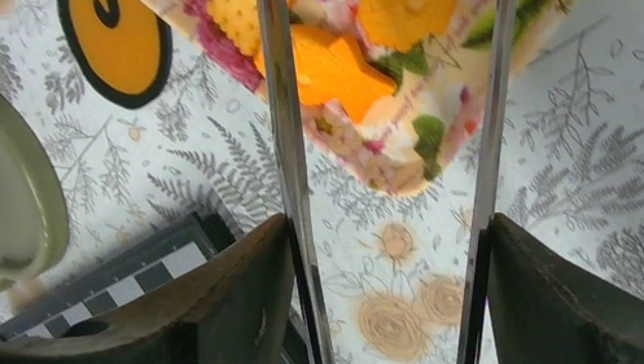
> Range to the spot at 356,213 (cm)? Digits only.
28.4
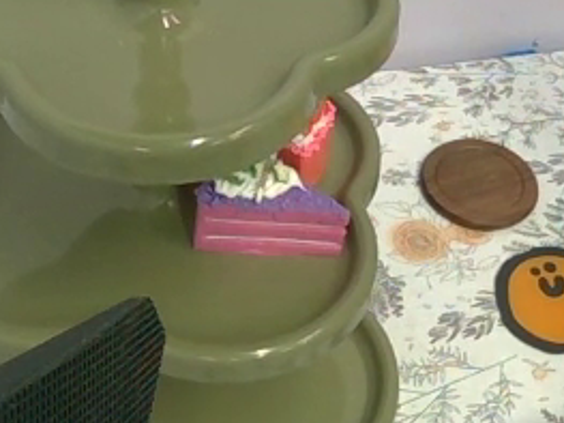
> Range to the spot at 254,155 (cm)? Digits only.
34.8
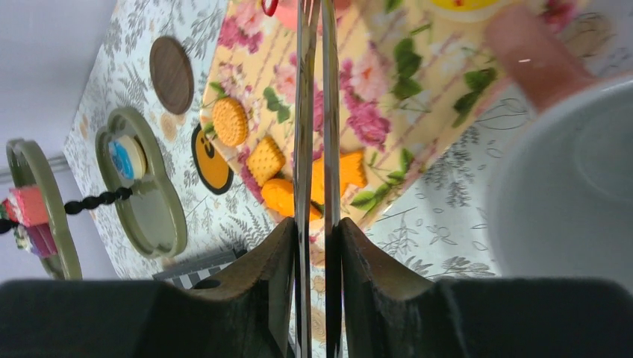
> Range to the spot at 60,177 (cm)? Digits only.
86.1
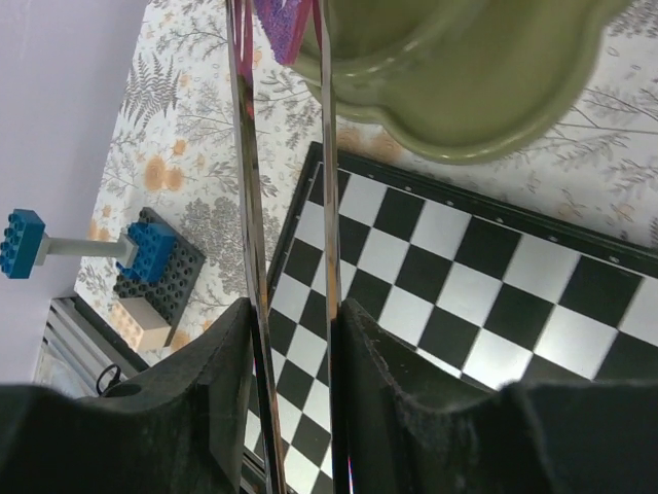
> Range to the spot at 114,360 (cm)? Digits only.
58.4
